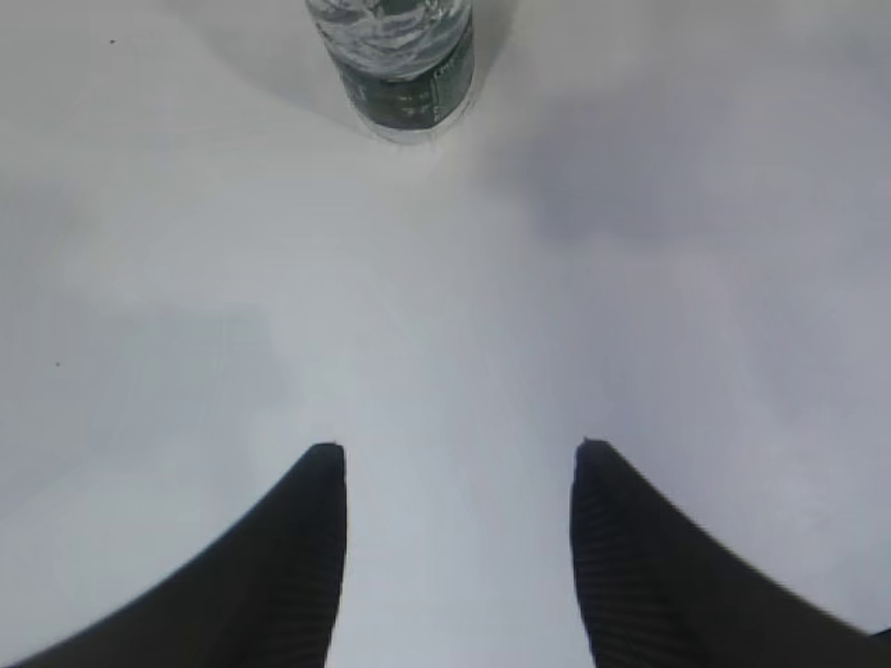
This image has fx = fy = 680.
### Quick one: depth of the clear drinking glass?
about 24.6cm

